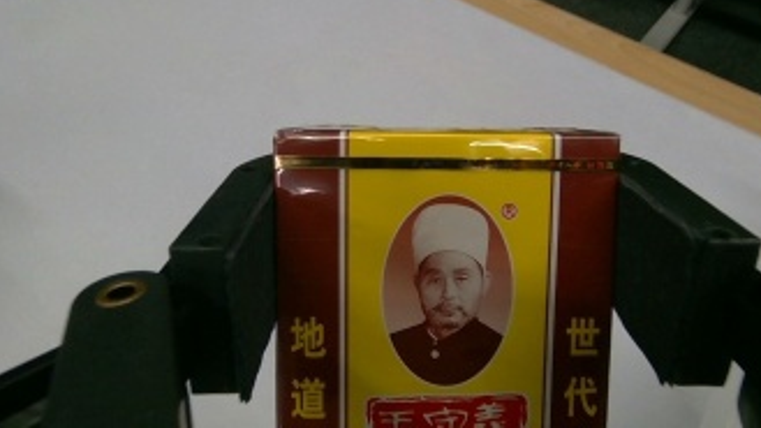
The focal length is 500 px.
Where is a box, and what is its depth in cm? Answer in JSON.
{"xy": [447, 225], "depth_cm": 8.3}
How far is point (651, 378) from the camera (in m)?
0.234
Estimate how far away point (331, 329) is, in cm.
8.3
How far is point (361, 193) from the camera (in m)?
0.083
